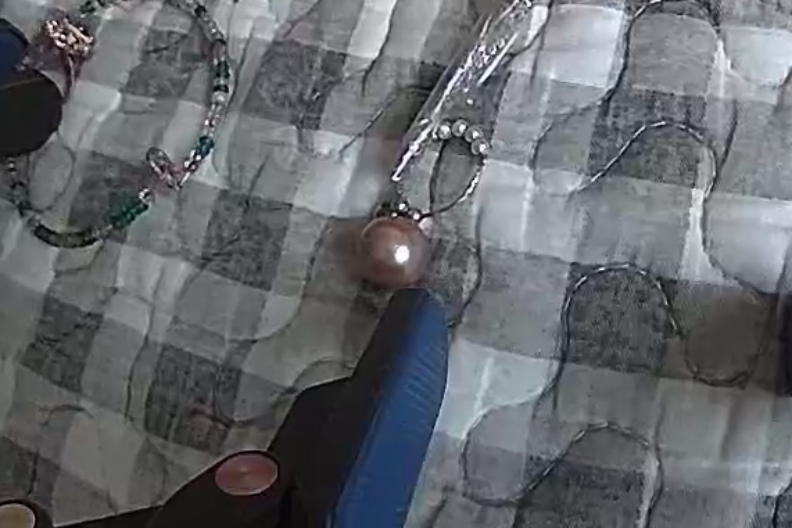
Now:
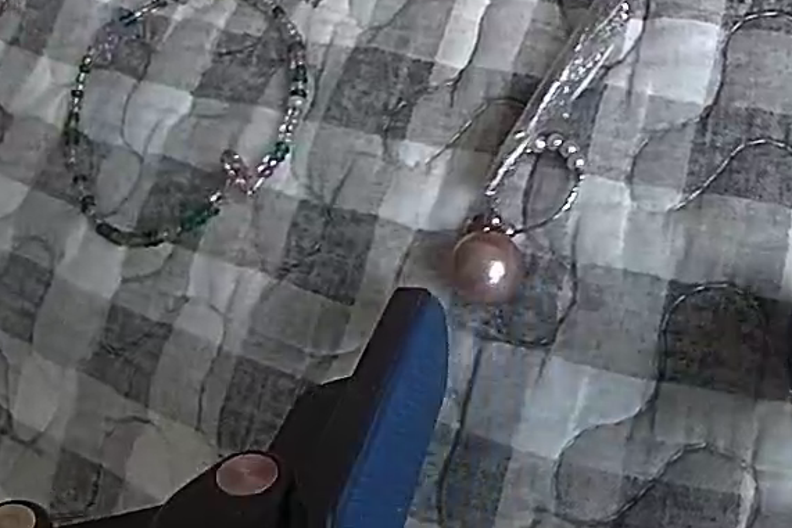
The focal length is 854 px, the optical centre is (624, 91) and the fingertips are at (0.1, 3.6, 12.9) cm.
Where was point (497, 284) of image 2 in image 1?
[404, 267]
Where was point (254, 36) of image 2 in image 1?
[179, 33]
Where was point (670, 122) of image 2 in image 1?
[573, 106]
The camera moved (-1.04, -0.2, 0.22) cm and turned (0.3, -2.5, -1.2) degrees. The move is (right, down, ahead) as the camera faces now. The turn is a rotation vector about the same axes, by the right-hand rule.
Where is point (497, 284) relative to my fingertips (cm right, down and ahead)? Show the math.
In image 1: (404, 267)
Lens distortion: too large to triangulate
Depth ≈ 13.2 cm
Right of the camera = (x - centre x) * depth / focal length = (497 - 624) * 13.2 / 854 = -2.0 cm
Down from the camera = (y - centre y) * depth / focal length = (284 - 91) * 13.2 / 854 = 3.0 cm
Offset = (right, down, depth) - fingertips = (-2.0, 3.0, 13.2) - (0.1, 3.6, 12.9) = (-2.1, -0.6, 0.3) cm
Between the fingers? maybe
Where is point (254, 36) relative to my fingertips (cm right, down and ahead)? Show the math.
In image 1: (179, 33)
Lens distortion: too large to triangulate
Depth ≈ 16.7 cm
Right of the camera ≈ -7.8 cm
Down from the camera ≈ -1.2 cm
Offset = (right, down, depth) - fingertips = (-7.8, -1.2, 16.7) - (0.1, 3.6, 12.9) = (-7.9, -4.8, 3.8) cm
Between the fingers? no
